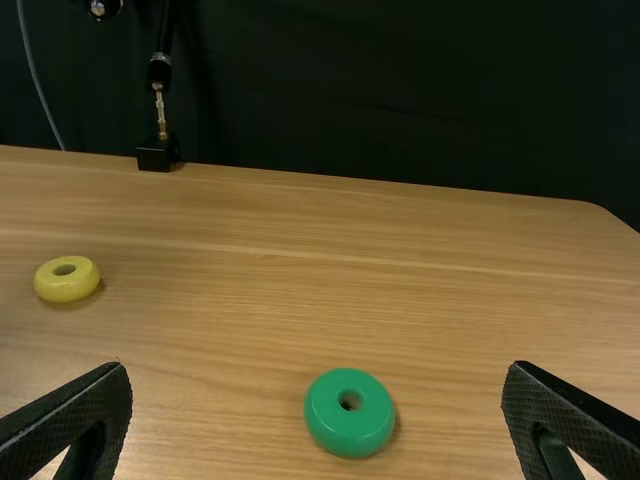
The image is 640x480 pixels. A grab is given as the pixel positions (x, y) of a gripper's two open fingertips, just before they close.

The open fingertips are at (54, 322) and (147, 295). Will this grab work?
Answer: No

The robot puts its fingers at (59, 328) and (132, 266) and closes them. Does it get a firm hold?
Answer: No

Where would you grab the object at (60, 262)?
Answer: [[21, 298], [113, 274]]

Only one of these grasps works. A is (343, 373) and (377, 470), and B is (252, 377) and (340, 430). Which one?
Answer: A

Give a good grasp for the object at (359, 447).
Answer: [[289, 401], [408, 438]]

